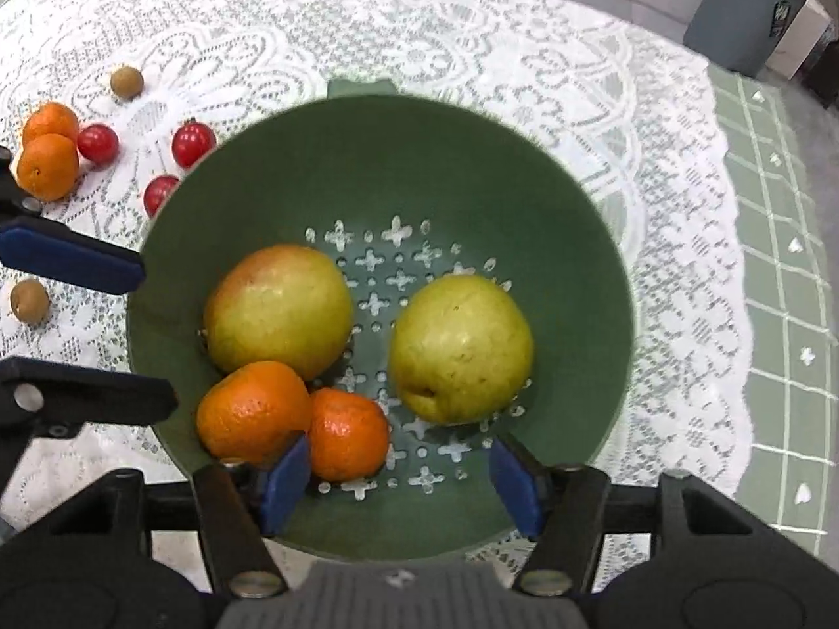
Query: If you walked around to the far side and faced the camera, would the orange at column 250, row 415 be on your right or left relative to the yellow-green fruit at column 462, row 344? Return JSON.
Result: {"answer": "right"}
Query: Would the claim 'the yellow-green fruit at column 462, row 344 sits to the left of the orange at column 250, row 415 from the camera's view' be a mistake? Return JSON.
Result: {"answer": "yes"}
